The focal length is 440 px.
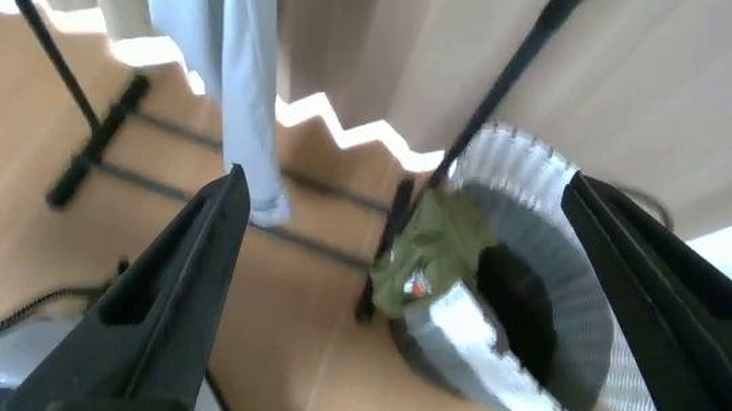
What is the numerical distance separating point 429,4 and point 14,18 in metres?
1.017

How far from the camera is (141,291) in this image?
0.116 metres

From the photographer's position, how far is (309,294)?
99.5cm

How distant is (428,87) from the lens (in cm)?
91.5

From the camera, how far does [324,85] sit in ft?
3.309

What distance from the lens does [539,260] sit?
36.93 inches

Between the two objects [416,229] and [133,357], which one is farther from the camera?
[416,229]

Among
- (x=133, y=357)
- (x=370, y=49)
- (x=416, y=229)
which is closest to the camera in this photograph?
(x=133, y=357)

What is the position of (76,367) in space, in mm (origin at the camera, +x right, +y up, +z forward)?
(-62, -35, 94)

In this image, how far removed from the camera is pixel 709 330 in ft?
0.315

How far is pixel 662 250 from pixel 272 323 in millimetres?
919

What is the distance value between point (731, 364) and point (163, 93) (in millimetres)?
1173

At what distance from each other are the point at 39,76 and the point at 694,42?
133.1 cm

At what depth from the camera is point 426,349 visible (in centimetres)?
84.3

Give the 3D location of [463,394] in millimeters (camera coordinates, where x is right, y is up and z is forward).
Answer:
(193, -372, 856)

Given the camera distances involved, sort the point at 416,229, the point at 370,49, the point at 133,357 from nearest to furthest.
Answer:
the point at 133,357, the point at 416,229, the point at 370,49

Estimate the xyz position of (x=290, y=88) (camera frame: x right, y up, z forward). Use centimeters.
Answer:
(-17.9, 27.8, 105.1)

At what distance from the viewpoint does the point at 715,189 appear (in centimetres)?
95.9

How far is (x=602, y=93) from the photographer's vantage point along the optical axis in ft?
2.711

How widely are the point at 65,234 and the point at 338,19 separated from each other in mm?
716

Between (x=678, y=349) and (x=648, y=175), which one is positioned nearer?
(x=678, y=349)

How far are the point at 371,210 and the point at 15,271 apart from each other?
0.752 metres

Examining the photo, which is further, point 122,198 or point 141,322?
point 122,198
